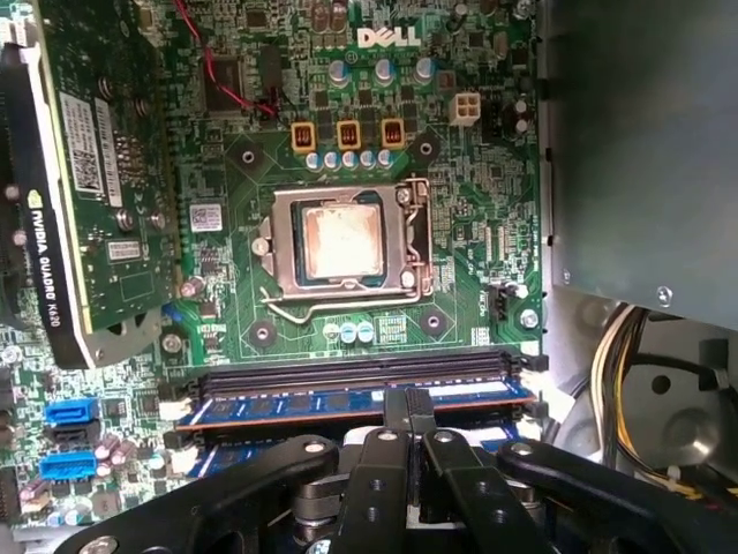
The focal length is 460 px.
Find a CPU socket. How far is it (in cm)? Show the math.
Pixel: (334, 245)
Endpoints: (260, 259), (430, 244)
Size in pixels = √((430 - 260)² + (259 - 244)²) = 171 px
True size ≈ 7.3 cm
Depth = focal length · true size / size in pixels = 460 · 7.3 / 171 = 19.6 cm
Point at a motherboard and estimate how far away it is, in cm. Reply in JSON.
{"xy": [298, 181], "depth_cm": 19.1}
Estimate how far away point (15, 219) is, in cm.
18.3
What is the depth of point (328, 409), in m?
0.176
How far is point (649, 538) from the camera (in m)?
0.081
